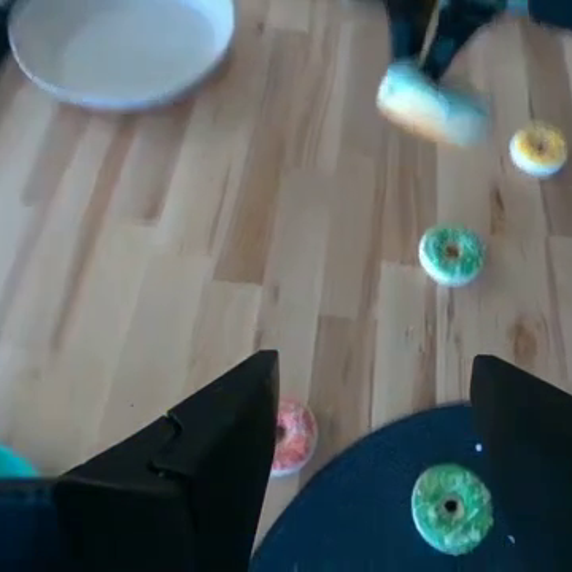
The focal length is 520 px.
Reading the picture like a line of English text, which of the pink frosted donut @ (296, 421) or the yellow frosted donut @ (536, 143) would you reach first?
the pink frosted donut

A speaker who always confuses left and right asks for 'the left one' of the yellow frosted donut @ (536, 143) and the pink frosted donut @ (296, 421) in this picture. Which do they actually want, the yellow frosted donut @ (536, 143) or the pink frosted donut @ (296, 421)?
the yellow frosted donut

